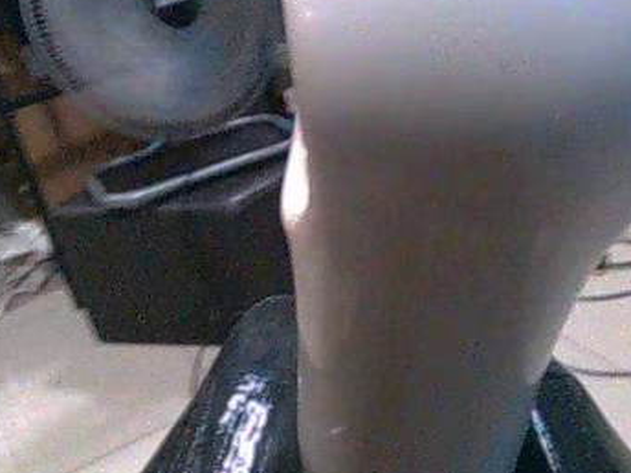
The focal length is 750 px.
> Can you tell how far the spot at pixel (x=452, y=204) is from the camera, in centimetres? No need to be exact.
5 centimetres, roughly.
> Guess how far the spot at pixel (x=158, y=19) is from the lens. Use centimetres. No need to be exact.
It's 121 centimetres away.
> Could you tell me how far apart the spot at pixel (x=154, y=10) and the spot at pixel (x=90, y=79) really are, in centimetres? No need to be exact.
Roughly 15 centimetres.
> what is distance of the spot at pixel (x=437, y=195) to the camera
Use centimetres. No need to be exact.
The spot at pixel (x=437, y=195) sits about 5 centimetres away.
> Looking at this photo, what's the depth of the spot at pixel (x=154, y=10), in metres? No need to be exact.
The depth is 1.20 metres.
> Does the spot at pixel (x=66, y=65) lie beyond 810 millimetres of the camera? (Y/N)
Y.
